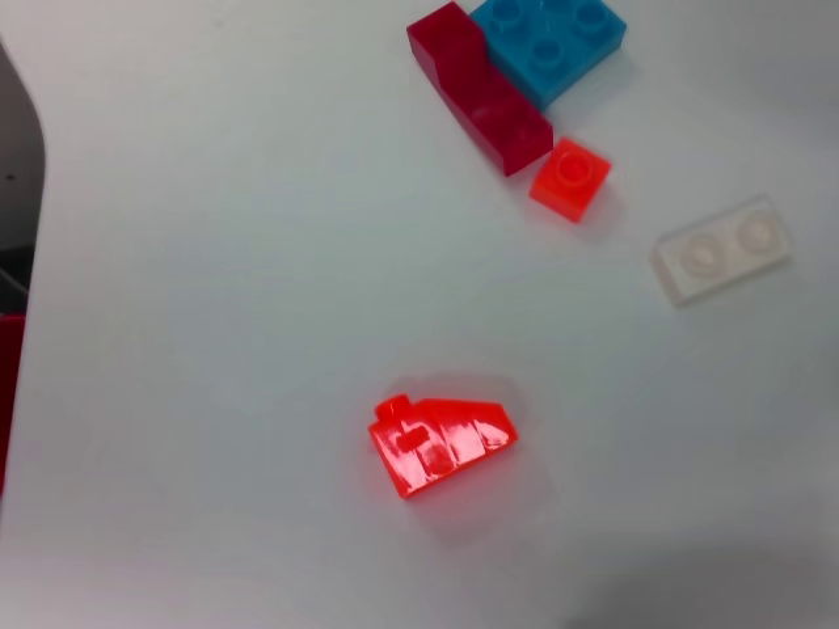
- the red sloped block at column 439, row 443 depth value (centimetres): 19
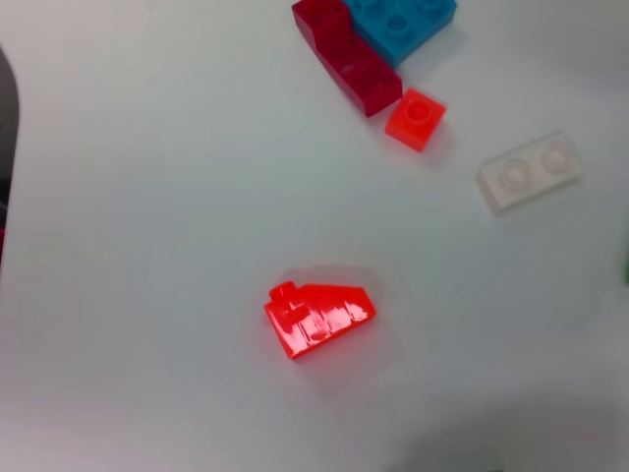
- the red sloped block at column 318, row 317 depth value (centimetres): 19
